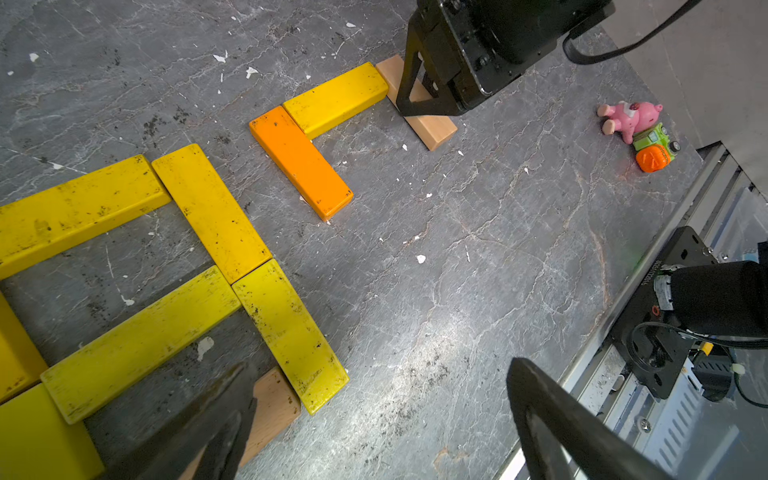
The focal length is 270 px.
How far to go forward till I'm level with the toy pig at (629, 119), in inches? 11.2 inches ahead.
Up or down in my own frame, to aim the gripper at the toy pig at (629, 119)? It's up in the gripper's frame.
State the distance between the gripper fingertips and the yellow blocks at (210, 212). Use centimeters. Around 14.9 centimeters to the yellow blocks at (210, 212).
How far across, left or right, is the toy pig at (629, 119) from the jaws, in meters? 0.301 meters to the right, roughly.
